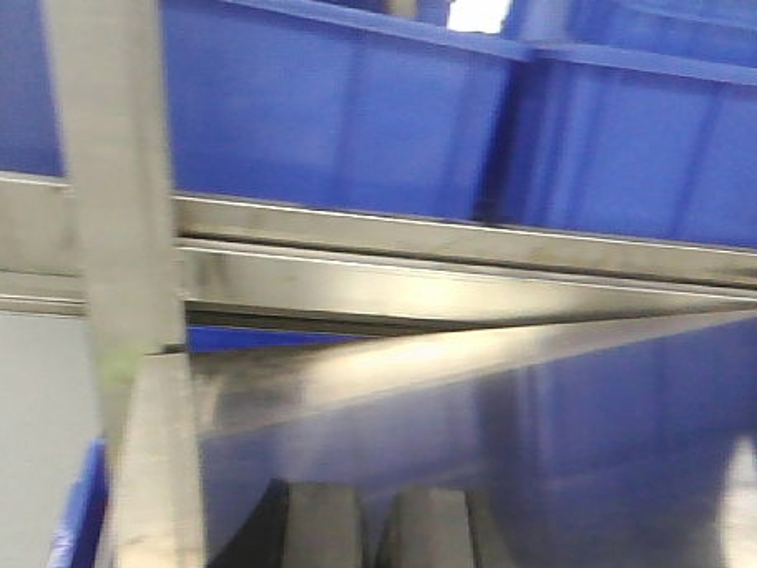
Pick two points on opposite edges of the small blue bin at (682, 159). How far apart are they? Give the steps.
Real size ≈ 14.5 cm
Endpoints: (672, 238), (696, 62)
Apparent size = √((696 - 672)² + (238 - 62)²) = 178 px
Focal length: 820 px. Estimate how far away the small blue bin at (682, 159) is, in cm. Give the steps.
Depth = focal length × real size / apparent size = 820 × 14.5 / 178 = 66.8 cm
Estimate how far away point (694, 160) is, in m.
0.704
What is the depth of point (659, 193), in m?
0.710
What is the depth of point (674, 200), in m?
0.714
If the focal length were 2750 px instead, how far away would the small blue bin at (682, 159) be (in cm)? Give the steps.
Depth = focal length × real size / apparent size = 2750 × 14.5 / 178 = 224.0 cm
